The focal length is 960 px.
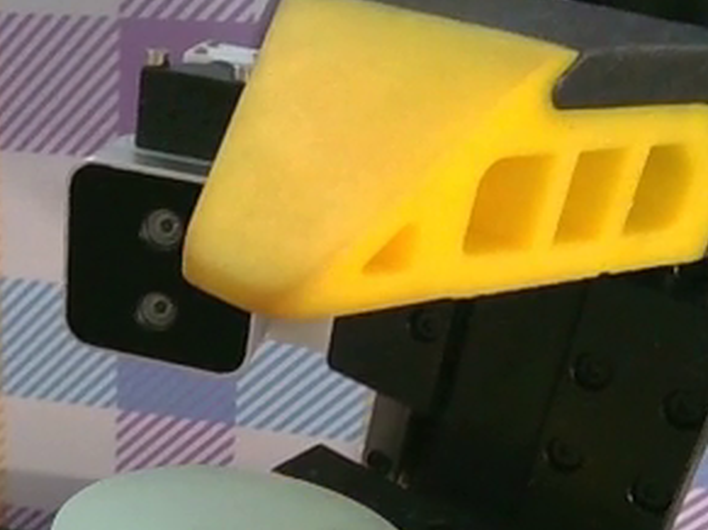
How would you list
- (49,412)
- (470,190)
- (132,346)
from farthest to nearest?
1. (49,412)
2. (132,346)
3. (470,190)

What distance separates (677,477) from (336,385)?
1.603 feet

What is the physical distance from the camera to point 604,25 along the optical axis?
10.9 cm

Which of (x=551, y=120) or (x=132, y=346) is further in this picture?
(x=132, y=346)

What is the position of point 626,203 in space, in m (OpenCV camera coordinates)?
(0.029, -0.006, 0.109)

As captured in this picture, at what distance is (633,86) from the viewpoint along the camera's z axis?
0.331 feet

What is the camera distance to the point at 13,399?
2.204 ft

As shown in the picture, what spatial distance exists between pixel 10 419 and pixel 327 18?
0.640 metres

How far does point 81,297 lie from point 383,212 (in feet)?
0.394

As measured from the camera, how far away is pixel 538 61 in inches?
3.65

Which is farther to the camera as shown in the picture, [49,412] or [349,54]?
[49,412]

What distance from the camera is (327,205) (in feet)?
0.300

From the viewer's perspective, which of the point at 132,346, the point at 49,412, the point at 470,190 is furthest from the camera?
the point at 49,412

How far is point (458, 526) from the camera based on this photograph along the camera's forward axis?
168 mm

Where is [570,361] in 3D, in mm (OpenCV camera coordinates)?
(35, 16, 161)

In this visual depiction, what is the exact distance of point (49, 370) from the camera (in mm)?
664

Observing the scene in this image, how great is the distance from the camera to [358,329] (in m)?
0.182

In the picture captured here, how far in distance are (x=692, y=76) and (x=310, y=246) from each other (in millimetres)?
46

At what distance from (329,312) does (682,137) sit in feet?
0.149

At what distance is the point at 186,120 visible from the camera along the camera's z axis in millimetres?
189

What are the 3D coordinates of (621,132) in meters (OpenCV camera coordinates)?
(0.027, -0.013, 0.103)

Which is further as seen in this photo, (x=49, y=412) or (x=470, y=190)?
(x=49, y=412)
